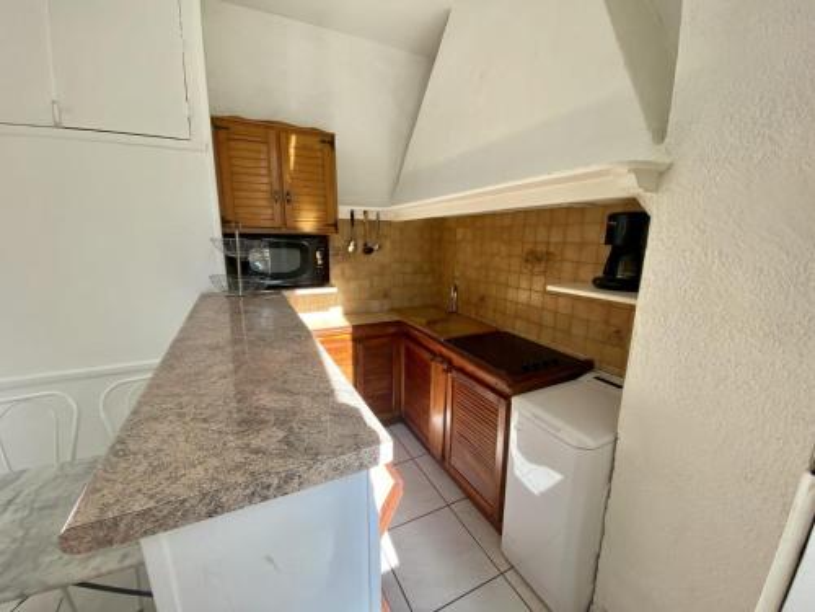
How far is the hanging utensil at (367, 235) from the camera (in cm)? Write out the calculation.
Edges: (367, 210), (367, 255)
Actual span ~ 34.7 cm
Span in pixels = 255 - 210 = 45 px
Focal length ~ 320 px
Depth = focal length * actual span / span in pixels = 320 * 34.7 / 45 = 246.8 cm
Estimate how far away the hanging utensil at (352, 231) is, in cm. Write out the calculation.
Edges: (351, 208), (351, 253)
Actual span ~ 33.7 cm
Span in pixels = 253 - 208 = 45 px
Depth = focal length * actual span / span in pixels = 320 * 33.7 / 45 = 239.6 cm
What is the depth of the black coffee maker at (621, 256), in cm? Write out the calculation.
Edges: (629, 211), (614, 291)
Actual span ~ 30.6 cm
Span in pixels = sqrt((629 - 614)**2 + (291 - 211)**2) = 81 px
Depth = focal length * actual span / span in pixels = 320 * 30.6 / 81 = 120.9 cm
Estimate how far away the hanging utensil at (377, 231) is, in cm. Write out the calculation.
Edges: (377, 210), (377, 251)
Actual span ~ 32.2 cm
Span in pixels = 251 - 210 = 41 px
Depth = focal length * actual span / span in pixels = 320 * 32.2 / 41 = 251.3 cm
